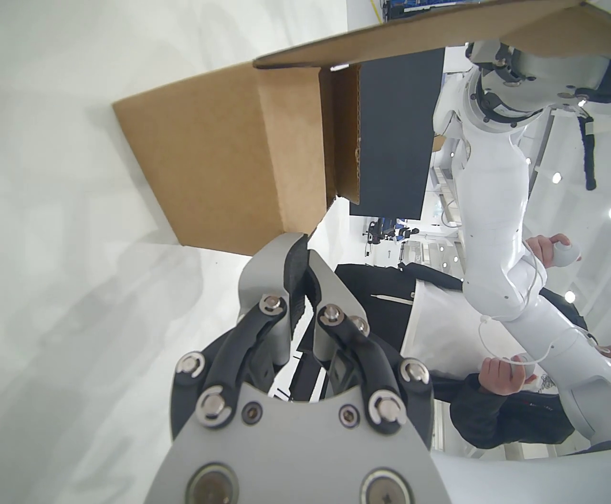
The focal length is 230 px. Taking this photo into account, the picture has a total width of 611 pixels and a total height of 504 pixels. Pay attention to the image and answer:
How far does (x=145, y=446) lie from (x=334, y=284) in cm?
15.1

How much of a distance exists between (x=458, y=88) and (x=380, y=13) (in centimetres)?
679.3

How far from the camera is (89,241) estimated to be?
0.317 ft

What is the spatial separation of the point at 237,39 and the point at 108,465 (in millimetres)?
287

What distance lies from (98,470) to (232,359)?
0.385 ft

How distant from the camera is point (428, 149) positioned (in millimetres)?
906

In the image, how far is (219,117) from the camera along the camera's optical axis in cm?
9.1

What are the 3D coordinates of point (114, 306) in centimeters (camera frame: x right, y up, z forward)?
(-9.1, -2.5, 10.9)

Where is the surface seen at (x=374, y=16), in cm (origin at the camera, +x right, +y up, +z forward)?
(147.9, 461.2, 407.2)

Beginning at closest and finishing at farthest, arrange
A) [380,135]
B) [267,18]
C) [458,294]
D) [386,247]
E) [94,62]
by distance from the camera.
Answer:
1. [94,62]
2. [267,18]
3. [458,294]
4. [380,135]
5. [386,247]

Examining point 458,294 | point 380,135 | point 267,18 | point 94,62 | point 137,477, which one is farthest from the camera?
point 380,135

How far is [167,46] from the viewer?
0.117m

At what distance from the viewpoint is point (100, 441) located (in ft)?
0.343

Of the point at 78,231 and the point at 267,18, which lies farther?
the point at 267,18

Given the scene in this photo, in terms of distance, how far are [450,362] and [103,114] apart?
81.7 centimetres

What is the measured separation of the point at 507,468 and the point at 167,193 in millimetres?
513

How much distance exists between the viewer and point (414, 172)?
0.968 metres

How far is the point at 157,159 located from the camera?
0.353 ft

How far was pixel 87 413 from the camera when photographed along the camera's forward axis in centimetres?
9.9

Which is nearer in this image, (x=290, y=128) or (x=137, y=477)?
(x=290, y=128)

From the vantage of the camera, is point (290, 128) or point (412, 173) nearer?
point (290, 128)

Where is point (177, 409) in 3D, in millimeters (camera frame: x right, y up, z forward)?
(-34, -43, 62)

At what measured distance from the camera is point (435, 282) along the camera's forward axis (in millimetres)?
736
